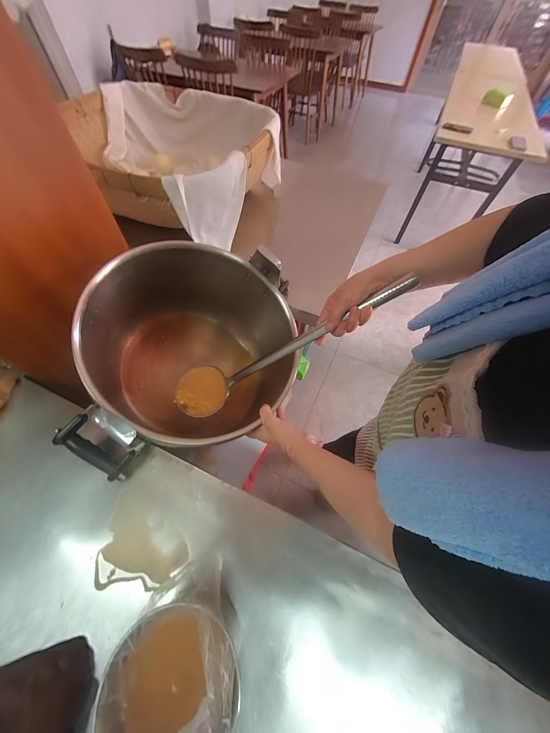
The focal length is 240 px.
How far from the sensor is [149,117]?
3.112ft

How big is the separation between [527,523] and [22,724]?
0.533 meters

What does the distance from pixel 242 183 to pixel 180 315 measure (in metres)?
0.395

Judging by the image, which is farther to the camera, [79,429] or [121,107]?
[121,107]

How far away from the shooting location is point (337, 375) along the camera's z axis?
53.88 inches

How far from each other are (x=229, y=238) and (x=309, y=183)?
64.6 centimetres

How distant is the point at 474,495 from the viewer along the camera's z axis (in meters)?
0.137

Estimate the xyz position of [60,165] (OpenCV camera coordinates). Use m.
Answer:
(-0.381, -0.358, 0.435)

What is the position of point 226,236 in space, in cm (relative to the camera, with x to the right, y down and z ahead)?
(-13.7, -36.6, 68.8)

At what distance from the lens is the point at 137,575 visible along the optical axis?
0.347 metres

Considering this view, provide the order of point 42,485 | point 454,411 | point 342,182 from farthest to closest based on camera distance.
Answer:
point 342,182 → point 42,485 → point 454,411

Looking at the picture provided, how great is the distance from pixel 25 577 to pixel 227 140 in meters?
1.272

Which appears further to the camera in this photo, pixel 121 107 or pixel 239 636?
pixel 121 107

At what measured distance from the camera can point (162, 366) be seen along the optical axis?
690 mm

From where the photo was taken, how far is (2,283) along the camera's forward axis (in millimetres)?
410

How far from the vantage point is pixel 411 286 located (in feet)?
1.152

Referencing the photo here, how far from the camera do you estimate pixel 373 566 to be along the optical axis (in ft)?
1.220

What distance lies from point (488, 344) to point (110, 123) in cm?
136.4

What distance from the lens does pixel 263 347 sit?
0.751m

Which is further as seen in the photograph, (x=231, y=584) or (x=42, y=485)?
(x=42, y=485)

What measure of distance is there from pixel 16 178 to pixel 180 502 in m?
0.586

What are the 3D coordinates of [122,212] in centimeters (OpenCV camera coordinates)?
(-43.7, -43.9, 69.8)

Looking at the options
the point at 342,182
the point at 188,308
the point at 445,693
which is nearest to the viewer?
the point at 445,693
